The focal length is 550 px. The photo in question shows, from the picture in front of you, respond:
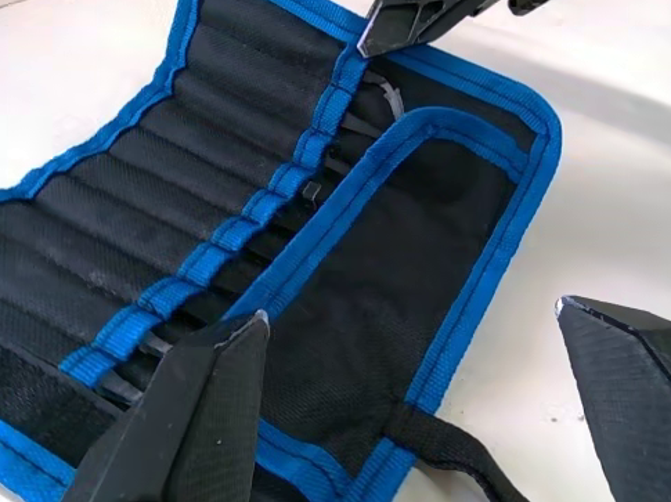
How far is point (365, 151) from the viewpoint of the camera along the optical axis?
0.22m

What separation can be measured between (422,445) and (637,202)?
7.55 inches

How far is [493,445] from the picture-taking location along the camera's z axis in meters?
0.16

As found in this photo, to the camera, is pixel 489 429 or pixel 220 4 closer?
pixel 489 429

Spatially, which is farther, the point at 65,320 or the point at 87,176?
the point at 87,176

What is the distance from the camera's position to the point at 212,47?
23.5 cm

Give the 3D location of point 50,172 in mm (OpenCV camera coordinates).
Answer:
(-103, -29, 202)

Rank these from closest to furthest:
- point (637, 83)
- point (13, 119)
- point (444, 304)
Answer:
point (444, 304)
point (13, 119)
point (637, 83)

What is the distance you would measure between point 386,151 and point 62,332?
12.9 cm

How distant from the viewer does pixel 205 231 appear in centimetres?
18.6

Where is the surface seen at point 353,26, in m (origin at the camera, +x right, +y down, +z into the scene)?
(0.007, -0.090, 0.219)

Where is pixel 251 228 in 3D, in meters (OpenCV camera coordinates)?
(-0.029, -0.008, 0.189)

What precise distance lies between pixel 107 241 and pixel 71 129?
3.31 inches

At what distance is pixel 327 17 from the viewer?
0.22 meters

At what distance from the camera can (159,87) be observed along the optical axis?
241 mm

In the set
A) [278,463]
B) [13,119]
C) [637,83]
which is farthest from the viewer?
[637,83]

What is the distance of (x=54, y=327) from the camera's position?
15.4 cm

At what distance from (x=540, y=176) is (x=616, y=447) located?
0.15 metres

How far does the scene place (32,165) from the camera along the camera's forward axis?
21.6 centimetres

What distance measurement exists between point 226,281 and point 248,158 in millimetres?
62

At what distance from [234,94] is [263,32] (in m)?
0.03

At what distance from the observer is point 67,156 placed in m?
0.21

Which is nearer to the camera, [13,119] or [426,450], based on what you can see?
[426,450]
